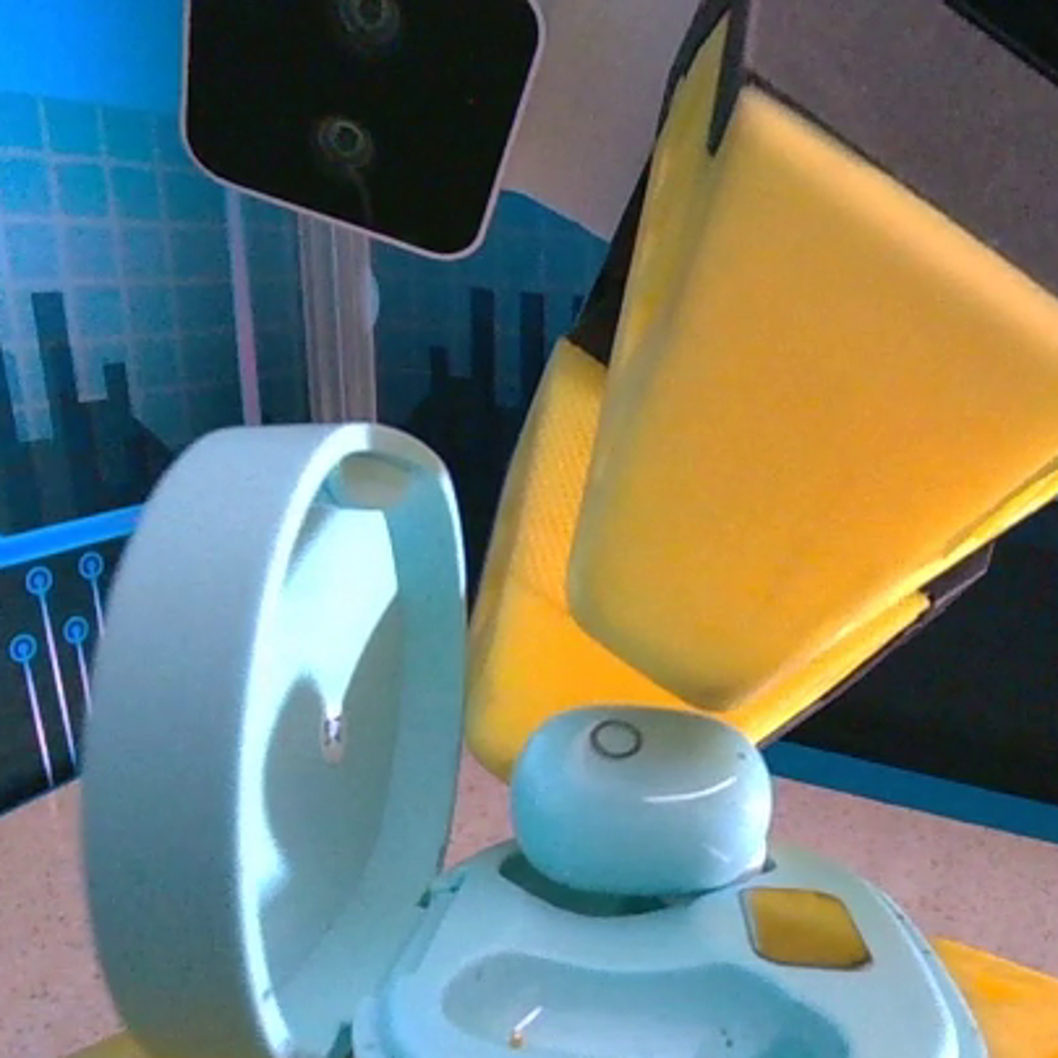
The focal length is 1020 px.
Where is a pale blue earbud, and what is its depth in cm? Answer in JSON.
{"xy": [638, 803], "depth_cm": 7.5}
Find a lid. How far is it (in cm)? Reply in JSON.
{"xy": [225, 693], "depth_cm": 4.7}
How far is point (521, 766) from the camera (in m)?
0.081
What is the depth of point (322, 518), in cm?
7.0
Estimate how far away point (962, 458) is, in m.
0.068
